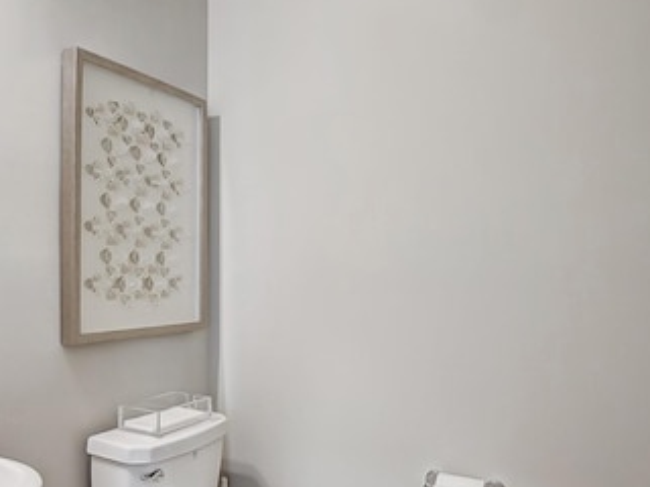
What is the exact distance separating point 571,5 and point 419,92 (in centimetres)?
42

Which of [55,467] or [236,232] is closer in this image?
[55,467]

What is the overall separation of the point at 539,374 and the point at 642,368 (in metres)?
0.23

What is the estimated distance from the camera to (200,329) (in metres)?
1.94

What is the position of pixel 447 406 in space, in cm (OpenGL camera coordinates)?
(35, -48, -166)

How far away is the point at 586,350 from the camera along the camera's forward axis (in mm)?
1542

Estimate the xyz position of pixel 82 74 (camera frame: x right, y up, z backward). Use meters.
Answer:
(-0.66, 0.45, -1.49)

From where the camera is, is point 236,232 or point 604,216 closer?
point 604,216

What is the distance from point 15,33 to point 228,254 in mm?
949

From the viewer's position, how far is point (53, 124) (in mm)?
1431

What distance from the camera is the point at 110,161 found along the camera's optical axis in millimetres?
1584

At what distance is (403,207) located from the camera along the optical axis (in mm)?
1750

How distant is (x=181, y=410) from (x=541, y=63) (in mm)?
1398

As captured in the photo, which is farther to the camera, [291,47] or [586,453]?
[291,47]

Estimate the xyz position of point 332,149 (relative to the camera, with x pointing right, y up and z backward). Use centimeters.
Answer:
(1, 30, -185)

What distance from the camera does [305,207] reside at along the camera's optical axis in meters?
1.88

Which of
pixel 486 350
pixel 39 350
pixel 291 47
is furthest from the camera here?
pixel 291 47

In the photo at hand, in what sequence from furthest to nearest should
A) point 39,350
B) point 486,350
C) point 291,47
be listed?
1. point 291,47
2. point 486,350
3. point 39,350

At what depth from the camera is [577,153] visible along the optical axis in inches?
62.3

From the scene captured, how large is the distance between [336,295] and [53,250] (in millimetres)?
859

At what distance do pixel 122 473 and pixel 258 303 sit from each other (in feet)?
2.44

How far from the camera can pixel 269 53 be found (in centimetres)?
196

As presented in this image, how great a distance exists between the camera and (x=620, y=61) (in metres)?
1.56
